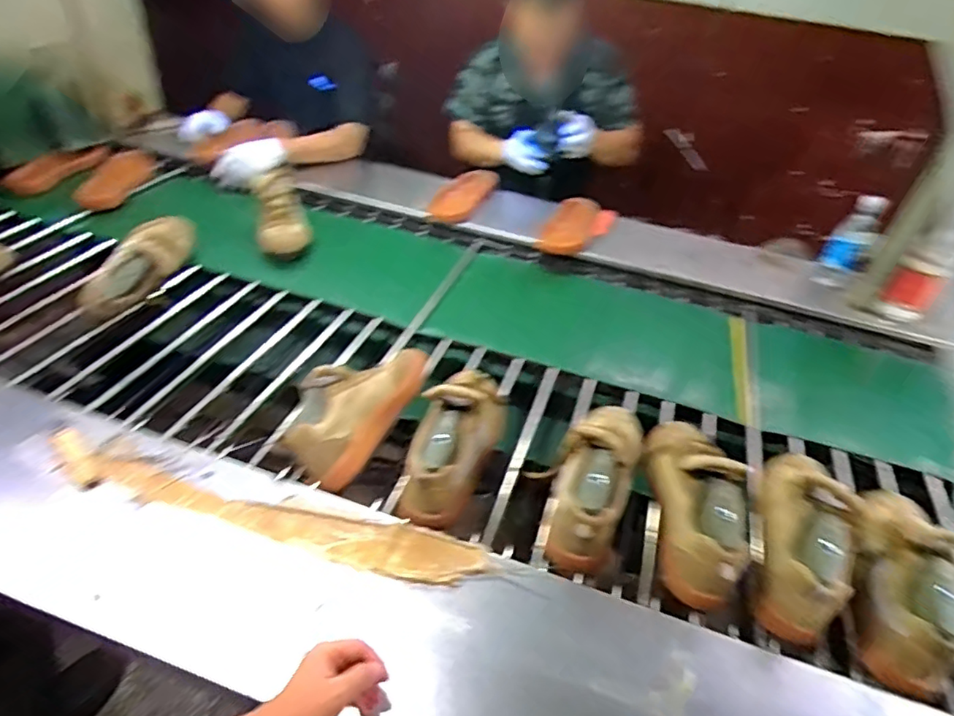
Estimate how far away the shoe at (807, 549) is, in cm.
75.3
